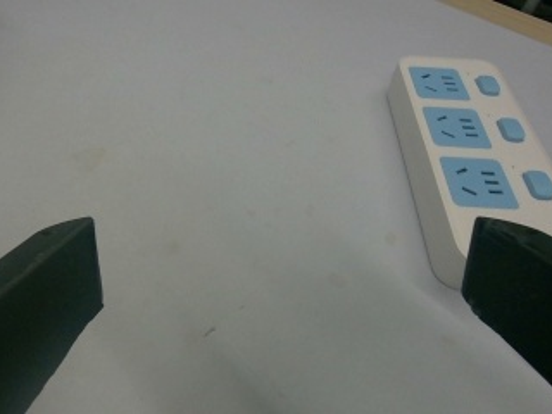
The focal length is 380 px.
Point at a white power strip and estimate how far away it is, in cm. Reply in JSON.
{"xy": [480, 169], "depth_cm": 20.5}
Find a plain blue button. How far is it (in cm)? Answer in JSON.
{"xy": [539, 183], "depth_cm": 19.8}
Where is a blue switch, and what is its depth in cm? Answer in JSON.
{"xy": [489, 85], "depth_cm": 24.6}
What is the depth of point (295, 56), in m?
0.31
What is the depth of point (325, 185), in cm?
23.3
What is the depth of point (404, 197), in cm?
22.9
